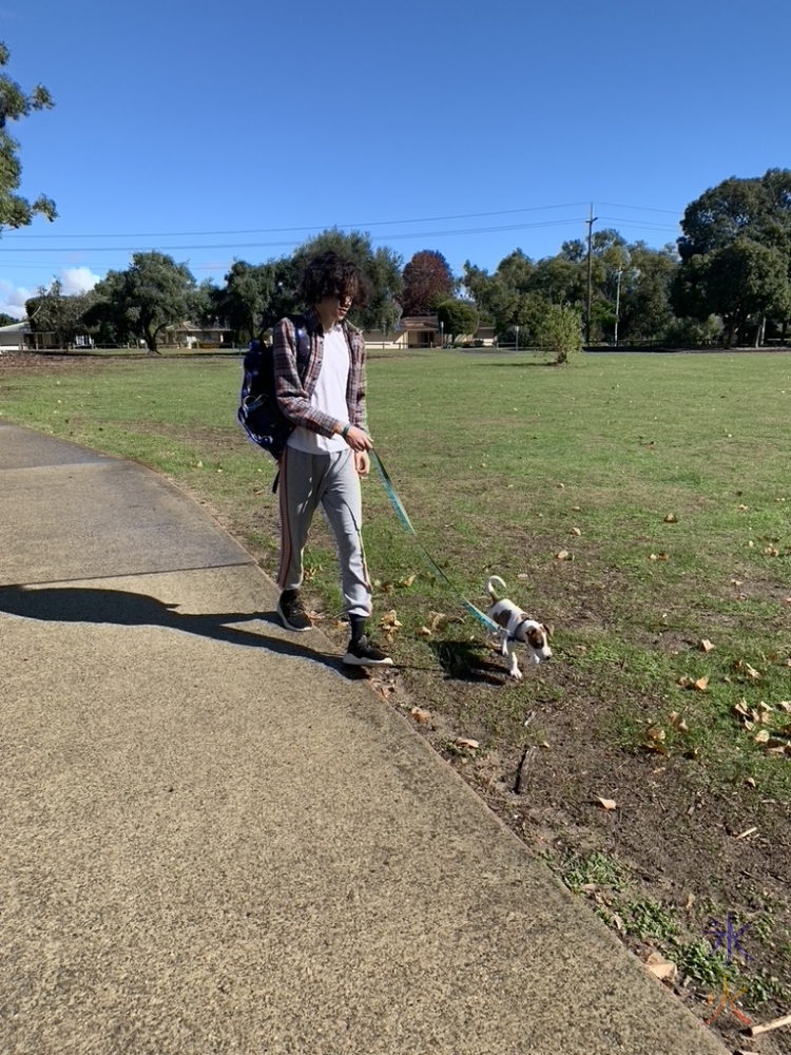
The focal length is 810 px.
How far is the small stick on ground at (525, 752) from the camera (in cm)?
312.8
